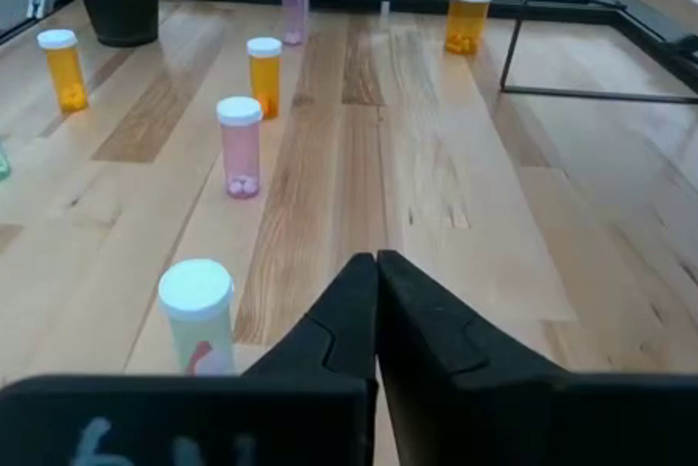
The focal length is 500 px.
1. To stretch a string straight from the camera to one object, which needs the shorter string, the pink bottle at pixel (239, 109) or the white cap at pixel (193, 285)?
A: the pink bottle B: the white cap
B
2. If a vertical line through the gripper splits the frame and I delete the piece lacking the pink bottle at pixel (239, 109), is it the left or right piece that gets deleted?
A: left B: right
B
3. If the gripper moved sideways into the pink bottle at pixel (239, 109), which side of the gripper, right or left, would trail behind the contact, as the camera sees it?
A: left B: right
B
